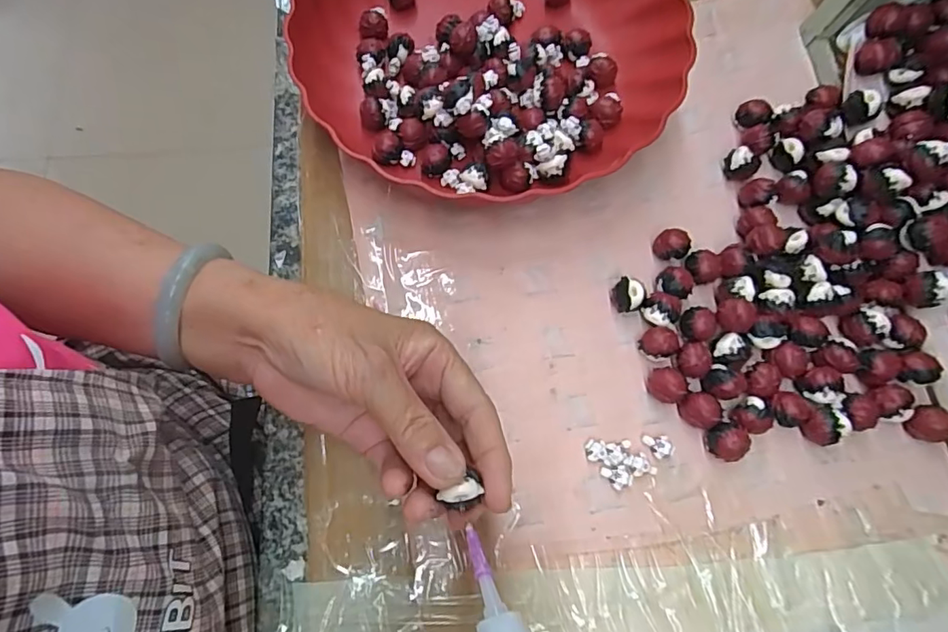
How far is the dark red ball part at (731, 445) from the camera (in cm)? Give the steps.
Endpoints: (704, 441), (752, 441)
Physical size ≈ 2.6 cm
Apparent size = 752 - 704 = 48 px
Focal length ≈ 530 px
Depth = focal length * physical size / apparent size = 530 * 2.6 / 48 = 28.7 cm
